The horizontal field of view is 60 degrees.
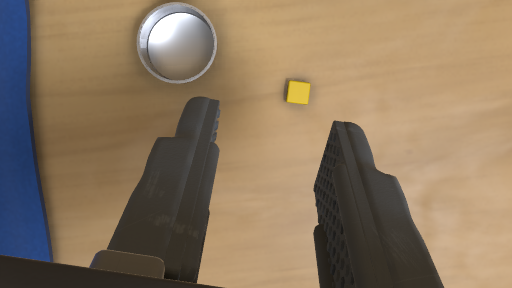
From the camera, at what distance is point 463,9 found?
24.4cm

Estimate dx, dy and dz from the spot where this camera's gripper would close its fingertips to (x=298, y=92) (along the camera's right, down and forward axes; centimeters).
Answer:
(1.8, -2.8, 8.7)

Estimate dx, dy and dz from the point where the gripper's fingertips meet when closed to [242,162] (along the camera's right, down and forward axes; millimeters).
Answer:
(-12, 10, 96)

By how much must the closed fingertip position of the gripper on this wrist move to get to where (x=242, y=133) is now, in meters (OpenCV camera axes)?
(-0.012, -0.006, 0.094)

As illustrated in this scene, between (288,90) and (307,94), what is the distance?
10 mm

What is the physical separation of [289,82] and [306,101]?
0.014 metres

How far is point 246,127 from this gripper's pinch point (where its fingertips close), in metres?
0.095

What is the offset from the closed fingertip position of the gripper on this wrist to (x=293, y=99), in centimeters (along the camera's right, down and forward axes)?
(1.6, -2.4, 8.7)

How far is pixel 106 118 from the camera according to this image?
0.245 meters

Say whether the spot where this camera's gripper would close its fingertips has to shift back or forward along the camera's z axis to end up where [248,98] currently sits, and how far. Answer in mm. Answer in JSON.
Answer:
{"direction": "forward", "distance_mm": 93}

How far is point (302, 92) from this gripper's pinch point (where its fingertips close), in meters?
0.094

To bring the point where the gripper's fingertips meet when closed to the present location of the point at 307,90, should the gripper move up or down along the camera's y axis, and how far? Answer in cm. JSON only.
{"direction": "up", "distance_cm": 2.9}

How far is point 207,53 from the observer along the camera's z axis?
0.242 metres

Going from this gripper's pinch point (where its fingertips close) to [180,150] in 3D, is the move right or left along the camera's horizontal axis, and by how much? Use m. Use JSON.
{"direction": "left", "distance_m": 0.024}

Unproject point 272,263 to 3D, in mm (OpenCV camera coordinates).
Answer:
(9, 68, 255)

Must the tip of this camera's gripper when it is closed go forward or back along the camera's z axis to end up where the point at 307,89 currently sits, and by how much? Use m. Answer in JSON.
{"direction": "forward", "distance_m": 0.087}

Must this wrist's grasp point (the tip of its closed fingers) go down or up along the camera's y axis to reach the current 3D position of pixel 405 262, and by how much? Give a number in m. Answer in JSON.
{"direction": "down", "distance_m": 0.024}

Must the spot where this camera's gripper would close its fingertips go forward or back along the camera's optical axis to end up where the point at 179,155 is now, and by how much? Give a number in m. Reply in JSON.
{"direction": "back", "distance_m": 0.042}

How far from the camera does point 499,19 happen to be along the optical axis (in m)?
0.245
